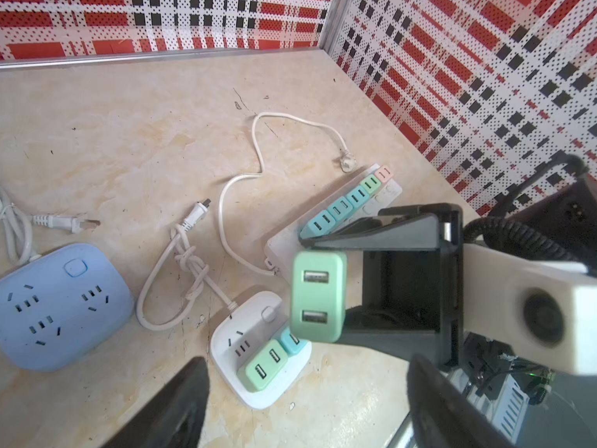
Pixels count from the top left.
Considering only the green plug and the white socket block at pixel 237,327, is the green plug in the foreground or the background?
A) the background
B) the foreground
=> B
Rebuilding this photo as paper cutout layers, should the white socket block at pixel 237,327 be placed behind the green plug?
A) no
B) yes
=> B
